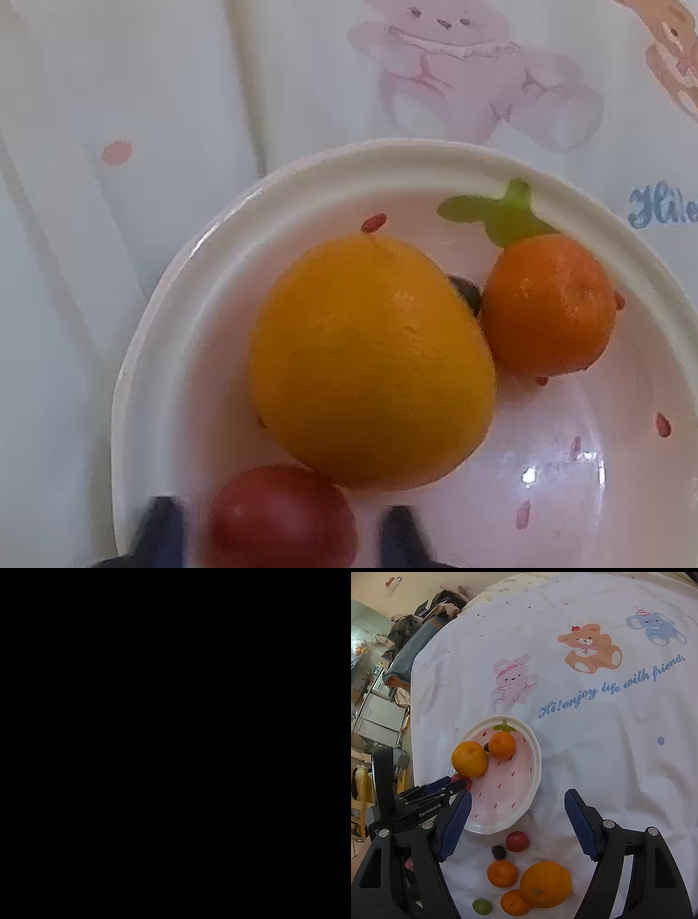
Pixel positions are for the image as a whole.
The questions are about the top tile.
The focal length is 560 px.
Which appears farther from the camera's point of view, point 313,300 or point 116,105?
point 116,105

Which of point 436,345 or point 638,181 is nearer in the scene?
point 436,345

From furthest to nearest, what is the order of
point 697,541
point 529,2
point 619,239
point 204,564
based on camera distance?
point 529,2 > point 619,239 > point 697,541 > point 204,564

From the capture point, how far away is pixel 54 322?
0.139 meters

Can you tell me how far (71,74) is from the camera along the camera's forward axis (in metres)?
0.179

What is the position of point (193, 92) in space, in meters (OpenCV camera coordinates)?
(-0.053, -0.070, 0.187)

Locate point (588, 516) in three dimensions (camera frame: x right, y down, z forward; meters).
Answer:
(0.080, 0.071, 0.159)

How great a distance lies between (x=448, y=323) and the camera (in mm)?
123

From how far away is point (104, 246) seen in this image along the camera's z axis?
15.3 cm

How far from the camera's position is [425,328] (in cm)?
11.9

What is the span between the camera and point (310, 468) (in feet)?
0.414

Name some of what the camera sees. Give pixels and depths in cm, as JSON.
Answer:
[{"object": "red fruit", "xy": [282, 544], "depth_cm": 11.2}]

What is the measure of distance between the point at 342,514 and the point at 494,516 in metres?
0.059

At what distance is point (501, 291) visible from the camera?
6.44 inches

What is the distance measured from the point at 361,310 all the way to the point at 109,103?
0.409 feet

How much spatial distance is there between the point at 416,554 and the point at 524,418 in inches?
3.51

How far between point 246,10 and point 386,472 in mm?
187

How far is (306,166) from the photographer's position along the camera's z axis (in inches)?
6.51
